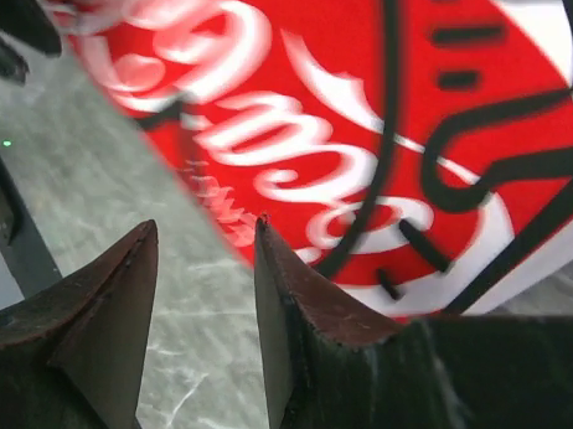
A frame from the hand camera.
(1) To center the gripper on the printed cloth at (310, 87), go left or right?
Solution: Right
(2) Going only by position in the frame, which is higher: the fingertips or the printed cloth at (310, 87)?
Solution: The printed cloth at (310, 87)
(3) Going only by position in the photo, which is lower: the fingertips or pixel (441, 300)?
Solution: Pixel (441, 300)
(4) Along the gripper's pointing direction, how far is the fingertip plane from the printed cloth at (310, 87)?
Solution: About 4.9 centimetres
